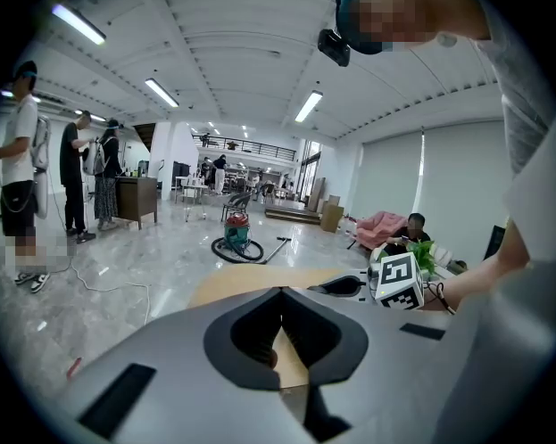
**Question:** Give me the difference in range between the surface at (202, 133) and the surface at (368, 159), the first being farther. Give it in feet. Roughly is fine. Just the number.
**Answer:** 5

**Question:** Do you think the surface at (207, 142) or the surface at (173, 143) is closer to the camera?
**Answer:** surface at (173, 143)

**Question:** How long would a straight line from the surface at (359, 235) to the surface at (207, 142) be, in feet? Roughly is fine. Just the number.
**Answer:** 19

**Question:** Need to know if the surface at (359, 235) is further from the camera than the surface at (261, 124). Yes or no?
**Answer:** no

